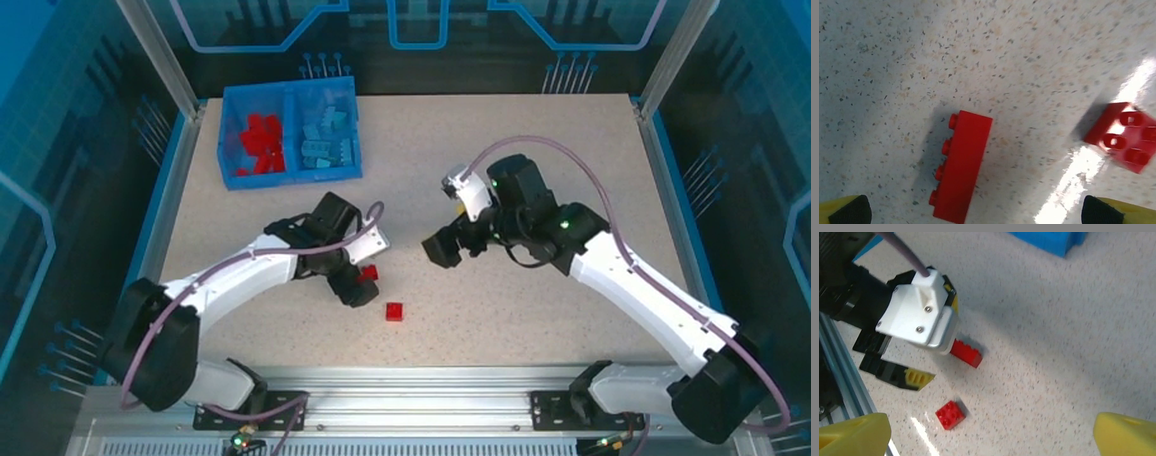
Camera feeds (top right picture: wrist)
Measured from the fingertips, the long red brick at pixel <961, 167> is 0.040 meters away.
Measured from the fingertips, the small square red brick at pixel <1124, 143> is 0.095 meters away.
